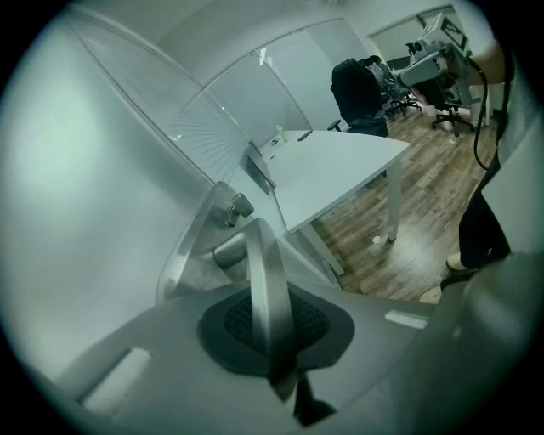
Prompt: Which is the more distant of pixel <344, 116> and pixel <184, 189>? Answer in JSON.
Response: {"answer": "pixel <344, 116>"}

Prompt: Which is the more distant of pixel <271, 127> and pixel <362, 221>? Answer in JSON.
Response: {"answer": "pixel <271, 127>"}

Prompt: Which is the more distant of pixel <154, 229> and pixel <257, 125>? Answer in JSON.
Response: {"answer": "pixel <257, 125>"}

